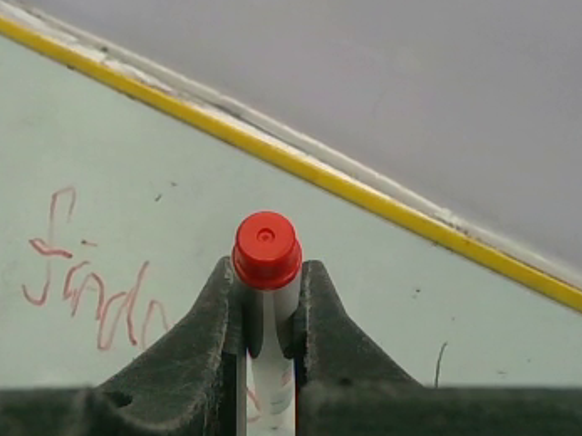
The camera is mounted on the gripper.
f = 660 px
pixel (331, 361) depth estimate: 9 cm.
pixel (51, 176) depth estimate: 24 cm.
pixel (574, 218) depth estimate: 61 cm.
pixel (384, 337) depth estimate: 21 cm.
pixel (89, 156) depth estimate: 24 cm.
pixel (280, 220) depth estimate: 10 cm.
